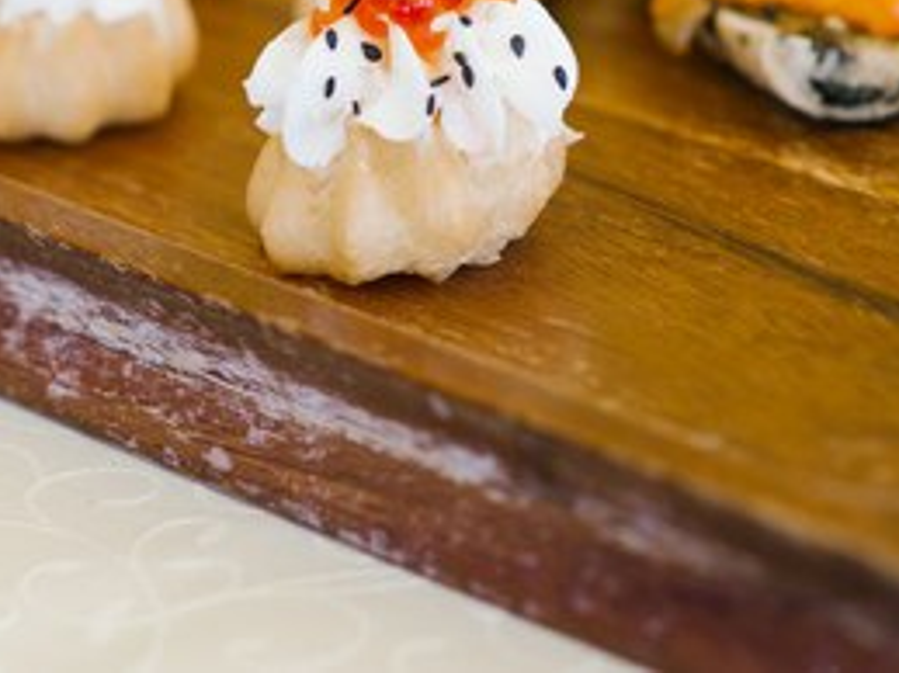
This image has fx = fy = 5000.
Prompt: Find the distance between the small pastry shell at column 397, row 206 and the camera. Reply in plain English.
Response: The depth of the small pastry shell at column 397, row 206 is 25.5 in.

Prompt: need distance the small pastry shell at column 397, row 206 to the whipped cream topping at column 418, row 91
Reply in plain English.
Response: The whipped cream topping at column 418, row 91 lies at a distance from the small pastry shell at column 397, row 206 of about 0.6 in.

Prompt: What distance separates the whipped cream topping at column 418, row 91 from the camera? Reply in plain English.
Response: Along the camera's viewing axis, the whipped cream topping at column 418, row 91 is 25.6 in out.

